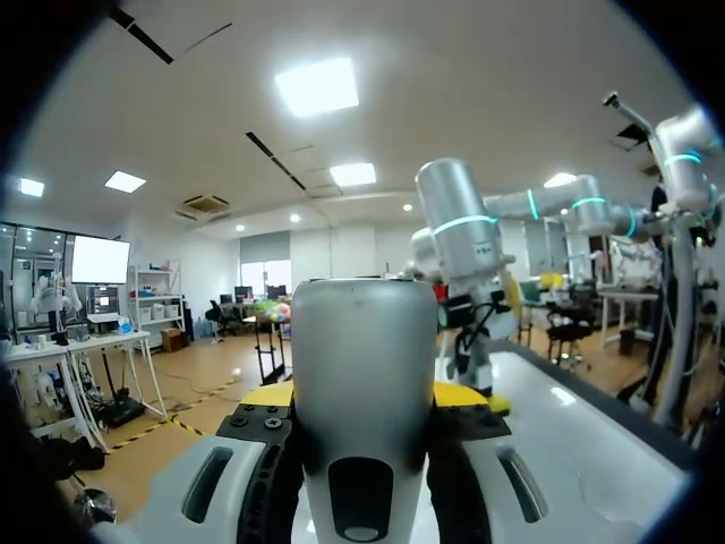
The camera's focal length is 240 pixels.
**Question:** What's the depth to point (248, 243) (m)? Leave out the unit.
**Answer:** 5.29

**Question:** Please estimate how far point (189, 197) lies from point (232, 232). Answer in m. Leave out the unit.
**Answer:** 2.05

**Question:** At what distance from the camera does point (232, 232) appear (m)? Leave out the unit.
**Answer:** 4.94

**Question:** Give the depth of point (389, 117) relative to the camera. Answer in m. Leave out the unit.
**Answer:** 2.00

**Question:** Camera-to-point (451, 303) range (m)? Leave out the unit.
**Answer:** 0.32

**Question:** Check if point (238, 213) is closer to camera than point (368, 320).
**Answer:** nope

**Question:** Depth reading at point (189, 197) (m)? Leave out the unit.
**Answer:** 2.92

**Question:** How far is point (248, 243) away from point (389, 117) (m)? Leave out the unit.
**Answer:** 4.60

